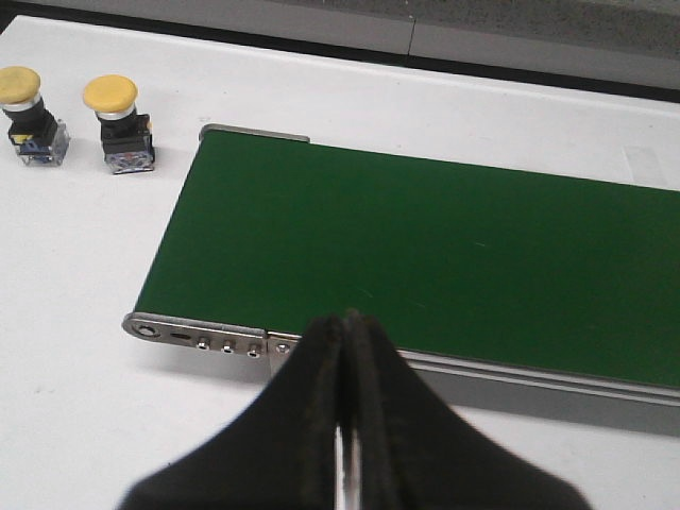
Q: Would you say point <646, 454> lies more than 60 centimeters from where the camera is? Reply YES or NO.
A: NO
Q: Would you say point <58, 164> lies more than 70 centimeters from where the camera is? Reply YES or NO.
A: NO
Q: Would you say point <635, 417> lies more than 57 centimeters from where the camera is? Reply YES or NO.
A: NO
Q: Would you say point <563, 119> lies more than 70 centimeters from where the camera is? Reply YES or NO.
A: NO
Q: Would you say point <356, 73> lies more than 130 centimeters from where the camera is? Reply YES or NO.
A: NO
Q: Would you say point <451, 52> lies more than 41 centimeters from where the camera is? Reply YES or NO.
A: YES
